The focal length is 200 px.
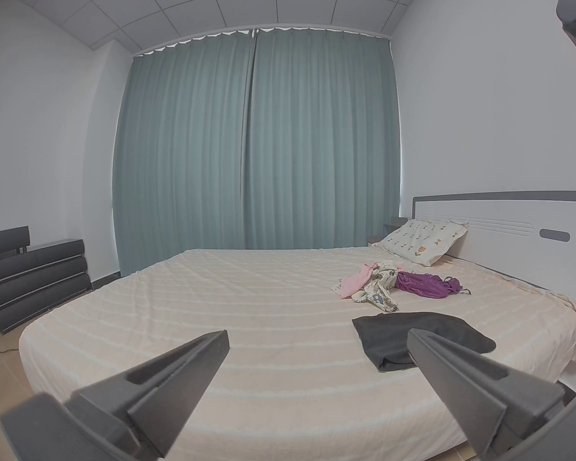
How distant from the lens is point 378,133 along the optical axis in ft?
6.053

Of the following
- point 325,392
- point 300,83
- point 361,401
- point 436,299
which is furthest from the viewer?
point 300,83

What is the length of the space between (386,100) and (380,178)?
0.920 meters

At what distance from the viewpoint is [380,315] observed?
504 millimetres

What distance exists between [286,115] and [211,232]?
55.89 inches

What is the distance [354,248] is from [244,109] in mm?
1757

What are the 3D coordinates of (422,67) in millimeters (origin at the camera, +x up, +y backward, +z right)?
(1507, -1218, 1153)

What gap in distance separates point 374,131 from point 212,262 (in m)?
1.965

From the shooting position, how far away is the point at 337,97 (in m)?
1.821

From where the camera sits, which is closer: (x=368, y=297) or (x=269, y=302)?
(x=368, y=297)

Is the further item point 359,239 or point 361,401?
point 359,239

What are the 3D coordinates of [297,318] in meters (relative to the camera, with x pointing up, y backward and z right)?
(-0.277, -0.592, 0.025)

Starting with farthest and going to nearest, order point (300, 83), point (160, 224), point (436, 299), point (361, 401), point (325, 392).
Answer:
point (160, 224), point (300, 83), point (436, 299), point (325, 392), point (361, 401)

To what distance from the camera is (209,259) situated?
1337 mm

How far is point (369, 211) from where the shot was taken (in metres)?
1.962

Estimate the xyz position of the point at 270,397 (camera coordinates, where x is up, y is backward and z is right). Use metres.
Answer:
(-0.309, -0.299, -0.043)

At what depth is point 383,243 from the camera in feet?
4.999

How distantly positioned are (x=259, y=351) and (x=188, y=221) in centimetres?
189.1

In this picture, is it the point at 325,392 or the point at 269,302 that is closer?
the point at 325,392

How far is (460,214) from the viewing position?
100.0 centimetres

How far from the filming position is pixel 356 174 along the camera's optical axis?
1907 millimetres

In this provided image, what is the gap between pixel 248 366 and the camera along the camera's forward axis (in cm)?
38.5

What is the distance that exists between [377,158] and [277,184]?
1082 millimetres
